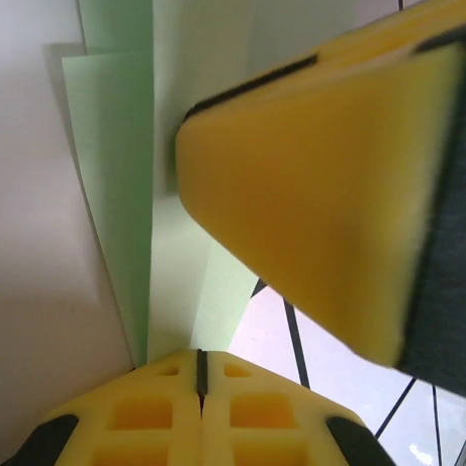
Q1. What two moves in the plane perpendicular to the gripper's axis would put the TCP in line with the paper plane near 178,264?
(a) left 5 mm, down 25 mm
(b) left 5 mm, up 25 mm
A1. (b) left 5 mm, up 25 mm

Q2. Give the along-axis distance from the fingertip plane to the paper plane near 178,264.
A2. 7 mm.

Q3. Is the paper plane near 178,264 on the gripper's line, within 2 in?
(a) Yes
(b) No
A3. (a) Yes

